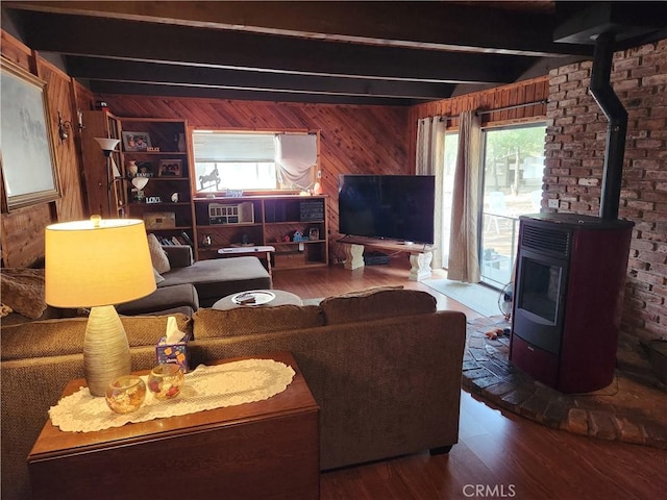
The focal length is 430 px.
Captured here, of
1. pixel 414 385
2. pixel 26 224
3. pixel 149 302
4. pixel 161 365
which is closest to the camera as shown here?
pixel 161 365

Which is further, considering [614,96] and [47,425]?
[614,96]

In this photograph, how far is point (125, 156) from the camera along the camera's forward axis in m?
5.49

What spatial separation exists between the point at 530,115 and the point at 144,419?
13.9 feet

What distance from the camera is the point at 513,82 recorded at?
427 centimetres

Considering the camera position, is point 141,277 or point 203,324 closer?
point 141,277

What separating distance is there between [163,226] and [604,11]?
507cm

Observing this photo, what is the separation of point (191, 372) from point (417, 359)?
1.05m

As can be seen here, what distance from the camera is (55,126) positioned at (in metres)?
3.46

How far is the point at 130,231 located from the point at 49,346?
65cm

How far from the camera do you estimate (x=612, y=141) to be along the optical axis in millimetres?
2922

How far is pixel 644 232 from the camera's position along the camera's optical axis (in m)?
3.08

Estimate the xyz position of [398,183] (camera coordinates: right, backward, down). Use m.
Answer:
(0.82, -5.43, -0.84)

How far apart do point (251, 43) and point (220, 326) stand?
8.16ft

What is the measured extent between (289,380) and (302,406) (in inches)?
6.6

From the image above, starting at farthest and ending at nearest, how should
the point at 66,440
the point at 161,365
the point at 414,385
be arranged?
the point at 414,385 → the point at 161,365 → the point at 66,440

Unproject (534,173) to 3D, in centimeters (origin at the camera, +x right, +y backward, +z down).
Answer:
(210, -448, -80)

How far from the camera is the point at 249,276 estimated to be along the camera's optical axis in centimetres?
409

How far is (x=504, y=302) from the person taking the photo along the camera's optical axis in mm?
3965

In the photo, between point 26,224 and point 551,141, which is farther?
point 551,141

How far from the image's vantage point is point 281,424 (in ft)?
4.91

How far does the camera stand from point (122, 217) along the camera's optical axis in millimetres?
4934

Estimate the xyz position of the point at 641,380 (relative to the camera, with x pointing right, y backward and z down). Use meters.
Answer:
(2.05, -2.85, 0.87)
